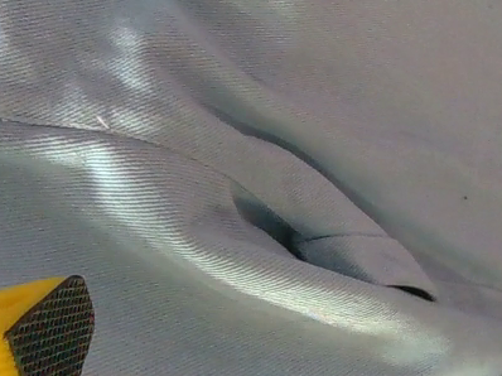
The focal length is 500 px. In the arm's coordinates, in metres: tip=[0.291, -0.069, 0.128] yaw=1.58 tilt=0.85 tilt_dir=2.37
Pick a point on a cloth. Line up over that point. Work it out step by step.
Cloth: at (259, 73)
Where the gripper would land: (116, 210)
Offset right in the image ≈ 0.063 m
Offset up in the image ≈ 0.057 m
Image right, in the arm's axes = (cos(yaw), sin(yaw)) = (cos(1.58), sin(1.58)) = (-0.009, 1.000)
Image up, in the arm's axes = (-sin(yaw), cos(yaw)) = (-1.000, -0.009)
Move = offset right × image right + offset up × image up = 0.063 × (-0.009, 1.000) + 0.057 × (-1.000, -0.009) = (-0.058, 0.062) m
Target = tip + move = (0.291, -0.069) + (-0.058, 0.062) = (0.233, -0.007) m
Length of the move = √((-0.058)² + 0.062²) = 0.085 m
Lined up before moving (within 0.02 m)? 0.085 ≥ 0.02, so no
